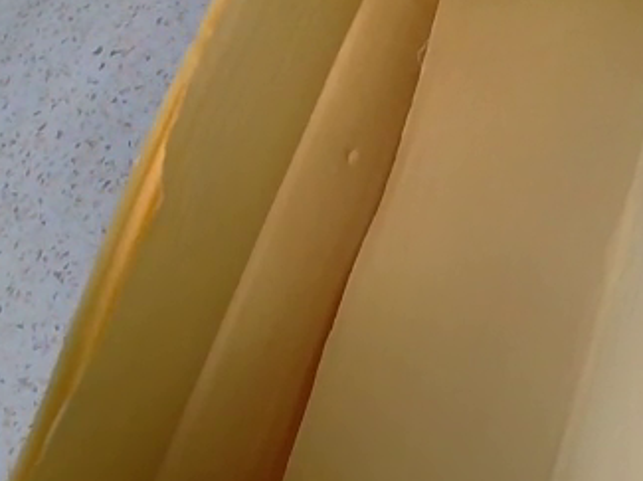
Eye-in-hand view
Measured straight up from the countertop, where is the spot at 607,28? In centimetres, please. 10.5 cm
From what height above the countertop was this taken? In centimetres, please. 18.6 cm
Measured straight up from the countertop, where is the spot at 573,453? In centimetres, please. 9.8 cm
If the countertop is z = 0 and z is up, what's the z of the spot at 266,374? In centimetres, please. 10.1 cm
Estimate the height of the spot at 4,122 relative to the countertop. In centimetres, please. 0.0 cm
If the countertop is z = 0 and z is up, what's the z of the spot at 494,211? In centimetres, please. 10.3 cm
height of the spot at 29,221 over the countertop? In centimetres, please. 0.0 cm
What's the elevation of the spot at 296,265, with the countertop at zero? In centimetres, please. 10.5 cm
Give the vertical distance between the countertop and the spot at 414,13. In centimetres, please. 10.4 cm
